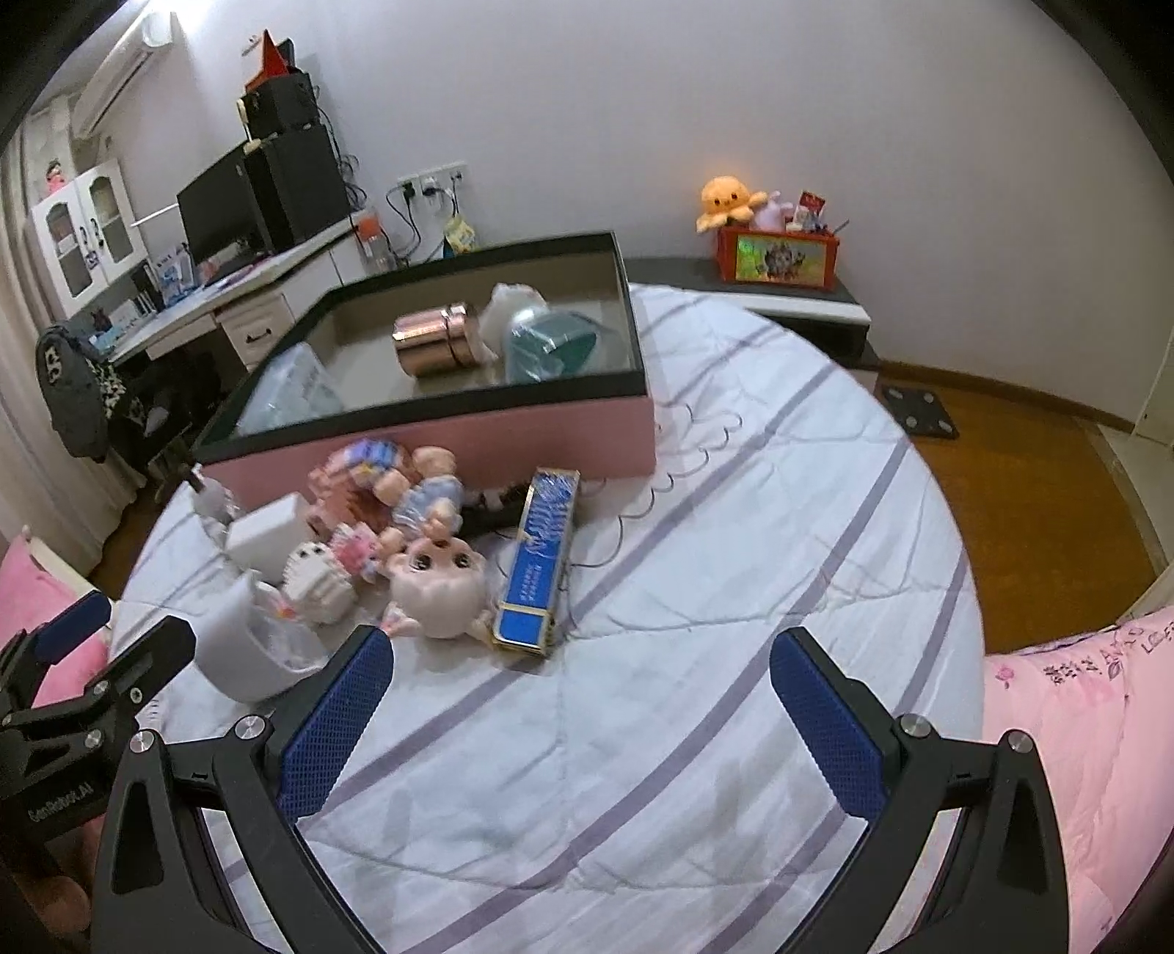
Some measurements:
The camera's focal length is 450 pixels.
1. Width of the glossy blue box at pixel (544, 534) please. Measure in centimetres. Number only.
1.9
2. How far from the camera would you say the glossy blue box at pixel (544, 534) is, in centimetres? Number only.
18.2
